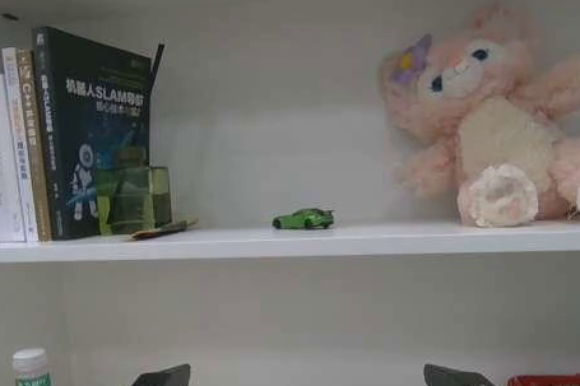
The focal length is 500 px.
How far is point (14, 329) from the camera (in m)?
0.75
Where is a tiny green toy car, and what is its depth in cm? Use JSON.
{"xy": [305, 217], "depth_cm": 60.6}
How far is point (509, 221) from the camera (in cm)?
51.6
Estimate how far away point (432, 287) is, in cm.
73.1
